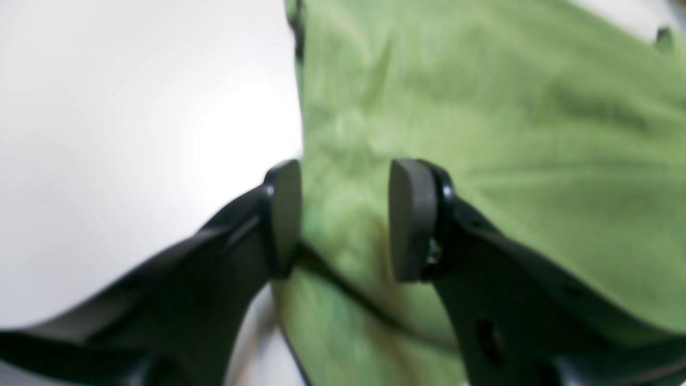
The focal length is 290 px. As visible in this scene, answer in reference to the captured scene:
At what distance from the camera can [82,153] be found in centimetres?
14.6

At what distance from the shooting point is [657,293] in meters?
0.182

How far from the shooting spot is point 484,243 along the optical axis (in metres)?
0.073

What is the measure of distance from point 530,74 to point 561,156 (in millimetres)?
69

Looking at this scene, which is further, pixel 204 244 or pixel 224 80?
pixel 224 80

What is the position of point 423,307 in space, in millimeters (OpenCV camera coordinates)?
(38, 56, 147)

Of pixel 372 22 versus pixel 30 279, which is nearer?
pixel 30 279

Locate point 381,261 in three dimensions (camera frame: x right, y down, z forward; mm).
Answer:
(17, 34, 148)

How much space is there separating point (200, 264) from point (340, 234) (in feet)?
0.278

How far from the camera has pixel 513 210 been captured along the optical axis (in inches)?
6.99

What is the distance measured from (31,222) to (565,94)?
34.3cm

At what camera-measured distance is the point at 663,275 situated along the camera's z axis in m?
0.186

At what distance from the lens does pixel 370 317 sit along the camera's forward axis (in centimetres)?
14.9

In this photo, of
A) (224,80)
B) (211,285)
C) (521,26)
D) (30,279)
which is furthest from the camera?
(521,26)

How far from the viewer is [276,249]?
95 millimetres

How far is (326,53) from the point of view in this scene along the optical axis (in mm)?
191

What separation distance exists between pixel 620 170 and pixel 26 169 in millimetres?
358

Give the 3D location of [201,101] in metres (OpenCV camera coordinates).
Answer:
(-0.086, -0.055, 0.169)

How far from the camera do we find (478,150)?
0.200m

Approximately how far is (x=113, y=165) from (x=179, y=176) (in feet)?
0.104

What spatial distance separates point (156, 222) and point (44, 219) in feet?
0.155

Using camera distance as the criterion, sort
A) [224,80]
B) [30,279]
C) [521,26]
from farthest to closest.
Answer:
[521,26] > [224,80] > [30,279]
